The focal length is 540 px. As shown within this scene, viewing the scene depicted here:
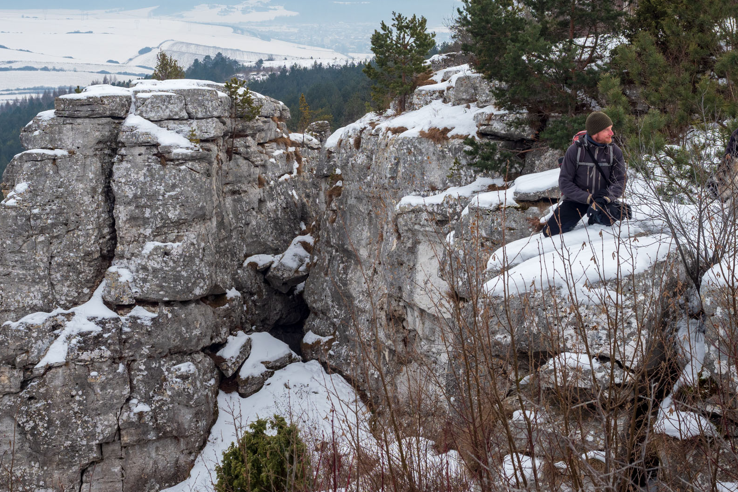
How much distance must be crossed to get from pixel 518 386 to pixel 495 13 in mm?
12252

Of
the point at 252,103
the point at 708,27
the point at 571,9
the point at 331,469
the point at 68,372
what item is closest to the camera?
the point at 331,469

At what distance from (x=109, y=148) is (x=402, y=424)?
1602 cm

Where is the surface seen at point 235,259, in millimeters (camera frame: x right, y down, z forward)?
(-5305, 527, 21697)

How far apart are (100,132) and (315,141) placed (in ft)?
37.0

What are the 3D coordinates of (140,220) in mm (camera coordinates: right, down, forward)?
(-7374, -843, 17589)

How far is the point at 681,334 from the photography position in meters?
6.72

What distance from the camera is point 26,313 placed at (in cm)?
1715

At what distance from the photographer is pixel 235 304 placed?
66.9 ft

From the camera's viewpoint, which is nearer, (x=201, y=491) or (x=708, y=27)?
(x=708, y=27)

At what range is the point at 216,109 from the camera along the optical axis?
18.9 m

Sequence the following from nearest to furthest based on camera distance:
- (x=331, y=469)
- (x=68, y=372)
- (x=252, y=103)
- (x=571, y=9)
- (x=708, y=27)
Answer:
1. (x=331, y=469)
2. (x=708, y=27)
3. (x=571, y=9)
4. (x=68, y=372)
5. (x=252, y=103)

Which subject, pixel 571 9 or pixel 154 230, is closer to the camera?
pixel 571 9

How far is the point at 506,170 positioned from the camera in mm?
14373

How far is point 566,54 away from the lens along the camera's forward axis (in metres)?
12.6

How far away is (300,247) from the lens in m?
23.0

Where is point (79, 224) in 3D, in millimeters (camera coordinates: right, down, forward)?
(-9352, -692, 17620)

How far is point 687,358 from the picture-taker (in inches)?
247

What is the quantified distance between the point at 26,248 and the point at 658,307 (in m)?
18.2

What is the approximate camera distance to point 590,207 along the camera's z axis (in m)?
7.92

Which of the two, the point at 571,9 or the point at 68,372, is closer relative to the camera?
the point at 571,9

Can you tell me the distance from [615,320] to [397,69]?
16.6 meters

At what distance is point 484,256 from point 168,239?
1222 centimetres
